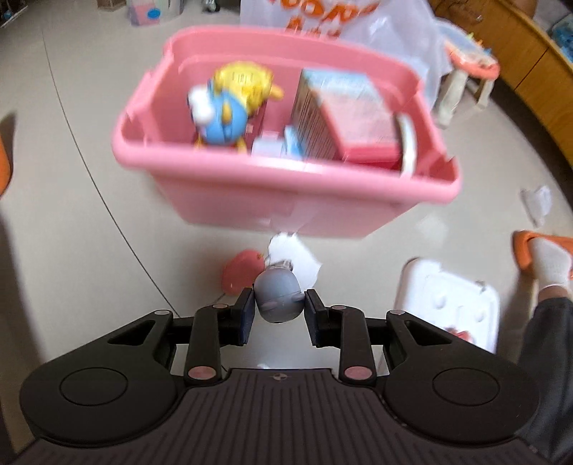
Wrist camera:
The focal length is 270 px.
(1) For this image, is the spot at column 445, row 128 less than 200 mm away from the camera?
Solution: nope
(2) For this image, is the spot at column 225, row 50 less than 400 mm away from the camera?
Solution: yep
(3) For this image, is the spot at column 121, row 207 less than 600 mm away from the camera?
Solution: yep
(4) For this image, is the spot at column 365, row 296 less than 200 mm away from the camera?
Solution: nope
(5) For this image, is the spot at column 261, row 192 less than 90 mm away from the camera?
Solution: nope
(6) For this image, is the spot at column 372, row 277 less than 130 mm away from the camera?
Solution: nope
